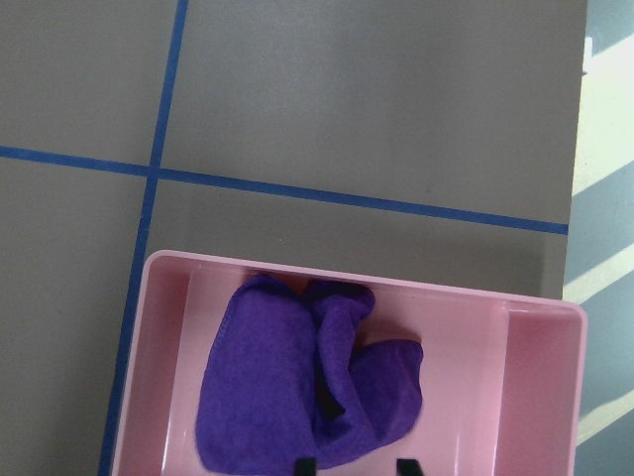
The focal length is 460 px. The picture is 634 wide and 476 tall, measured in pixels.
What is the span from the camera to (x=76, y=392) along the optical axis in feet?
1.352

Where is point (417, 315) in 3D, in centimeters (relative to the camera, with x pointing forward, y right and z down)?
(42.5, 9.2, 7.4)

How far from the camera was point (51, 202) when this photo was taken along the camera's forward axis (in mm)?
423

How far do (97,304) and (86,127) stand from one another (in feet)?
0.545

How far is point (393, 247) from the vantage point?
0.433 meters

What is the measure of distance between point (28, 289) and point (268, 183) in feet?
0.785

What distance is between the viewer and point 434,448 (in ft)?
1.363

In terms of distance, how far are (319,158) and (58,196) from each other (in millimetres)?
245

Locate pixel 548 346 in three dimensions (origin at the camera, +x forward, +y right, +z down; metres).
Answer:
(0.373, 0.187, 0.090)

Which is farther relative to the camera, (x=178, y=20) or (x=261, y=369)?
(x=178, y=20)

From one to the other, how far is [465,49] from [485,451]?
1.254ft

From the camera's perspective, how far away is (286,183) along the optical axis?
43.4 centimetres

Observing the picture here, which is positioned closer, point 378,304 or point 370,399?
point 370,399

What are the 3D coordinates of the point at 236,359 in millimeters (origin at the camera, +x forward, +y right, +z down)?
(321, -58, 86)

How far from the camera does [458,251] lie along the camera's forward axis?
17.15 inches

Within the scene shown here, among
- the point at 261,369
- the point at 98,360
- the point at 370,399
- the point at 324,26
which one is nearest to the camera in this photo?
the point at 261,369

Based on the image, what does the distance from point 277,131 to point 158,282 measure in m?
0.182

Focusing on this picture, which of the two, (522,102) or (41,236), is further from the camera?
(522,102)

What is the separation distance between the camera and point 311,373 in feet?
1.084

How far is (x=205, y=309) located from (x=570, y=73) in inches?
16.59

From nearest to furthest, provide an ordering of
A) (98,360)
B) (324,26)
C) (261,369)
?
(261,369) → (98,360) → (324,26)

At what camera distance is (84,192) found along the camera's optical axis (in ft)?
1.395

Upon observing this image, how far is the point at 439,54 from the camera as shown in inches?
17.69
